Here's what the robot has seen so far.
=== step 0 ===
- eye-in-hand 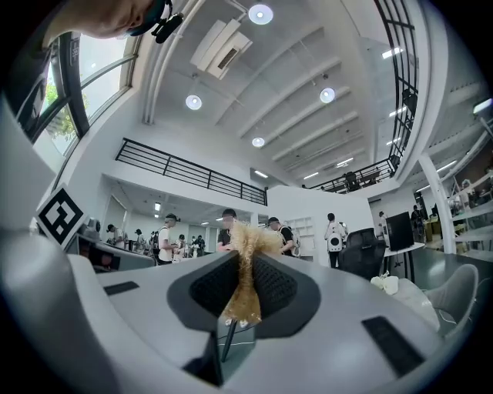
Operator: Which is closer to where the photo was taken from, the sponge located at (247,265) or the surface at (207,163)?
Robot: The sponge located at (247,265).
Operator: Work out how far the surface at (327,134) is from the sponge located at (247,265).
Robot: 7.21m.
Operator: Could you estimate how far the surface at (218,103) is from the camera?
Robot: 3.90m.
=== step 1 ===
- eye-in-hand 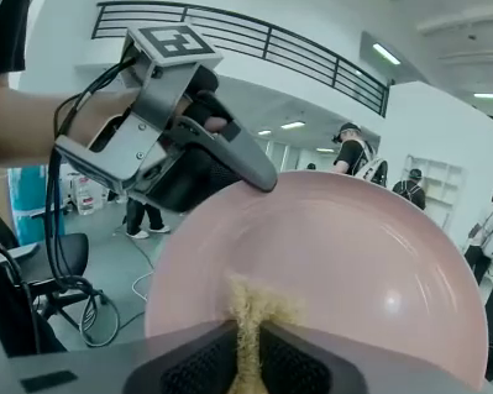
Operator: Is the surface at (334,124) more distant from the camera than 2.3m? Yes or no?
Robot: Yes.
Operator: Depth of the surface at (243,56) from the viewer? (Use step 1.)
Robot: 2.85m.
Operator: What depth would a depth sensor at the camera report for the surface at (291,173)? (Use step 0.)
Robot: 7.93m.
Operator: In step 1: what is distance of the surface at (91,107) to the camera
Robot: 0.12m.
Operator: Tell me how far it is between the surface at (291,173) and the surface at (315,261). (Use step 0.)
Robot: 6.15m.
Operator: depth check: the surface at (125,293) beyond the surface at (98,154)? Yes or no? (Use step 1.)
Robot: Yes.
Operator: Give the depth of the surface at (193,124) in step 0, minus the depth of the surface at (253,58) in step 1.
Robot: 1.35m.
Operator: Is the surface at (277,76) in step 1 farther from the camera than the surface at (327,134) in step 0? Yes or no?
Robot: No.
